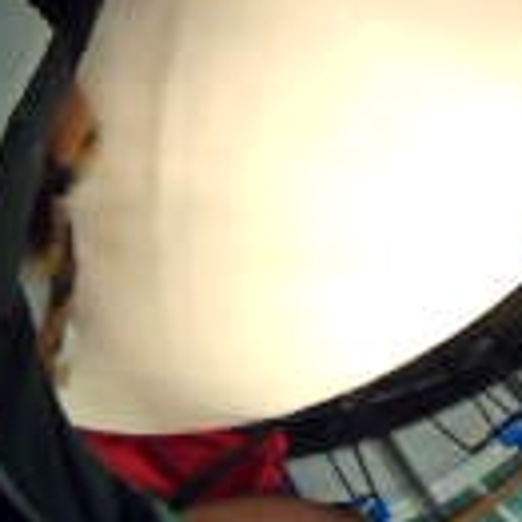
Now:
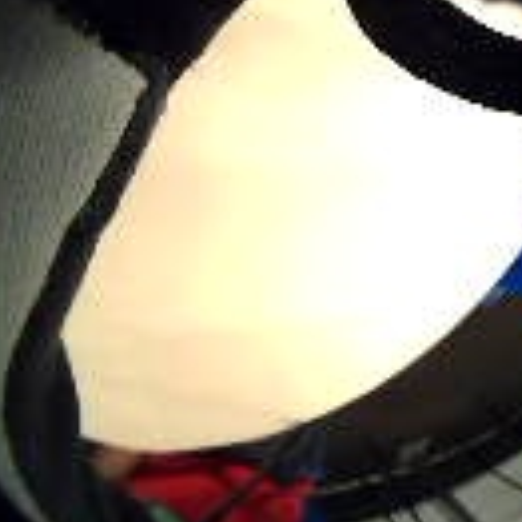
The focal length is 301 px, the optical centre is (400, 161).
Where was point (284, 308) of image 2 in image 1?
[440, 175]
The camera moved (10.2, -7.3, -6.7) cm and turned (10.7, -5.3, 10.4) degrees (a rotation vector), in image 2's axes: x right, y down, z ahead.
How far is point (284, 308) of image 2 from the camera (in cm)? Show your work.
In image 1: (440, 175)
Lens distortion: too large to triangulate
Depth by eye ≈ 17.4 cm
